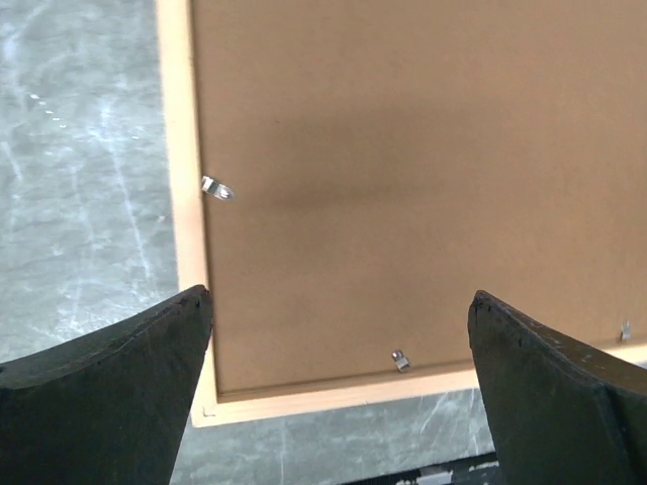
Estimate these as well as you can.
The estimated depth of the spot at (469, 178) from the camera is 28.2 centimeters.
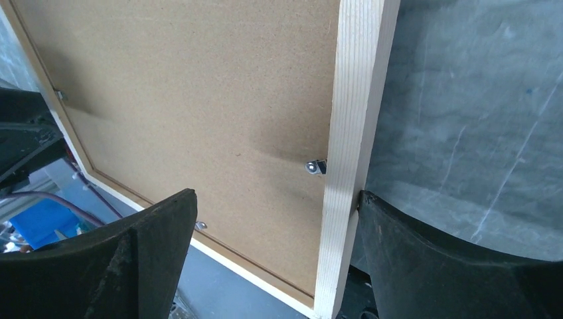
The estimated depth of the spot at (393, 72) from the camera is 12.9 centimeters.
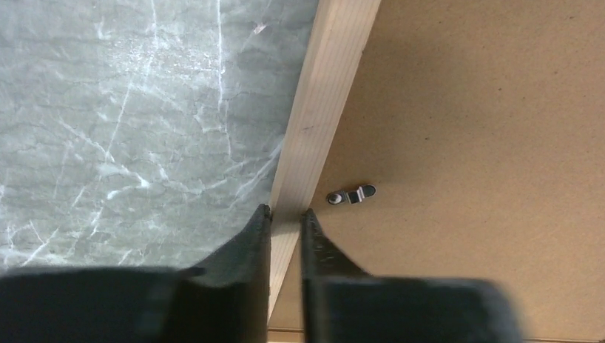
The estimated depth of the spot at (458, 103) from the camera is 13.5 centimeters.
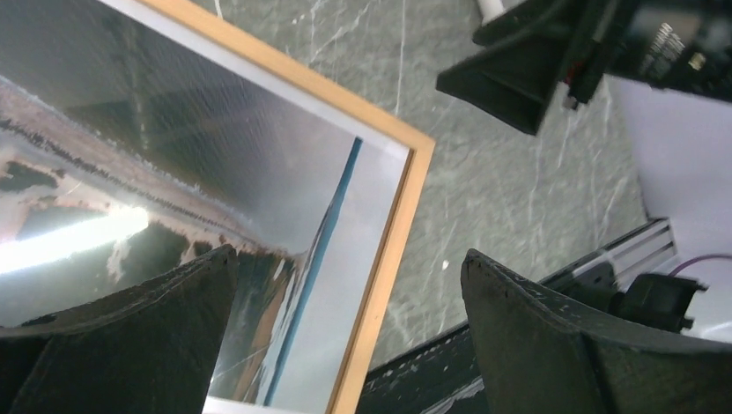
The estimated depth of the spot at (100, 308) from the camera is 8.3 centimeters.
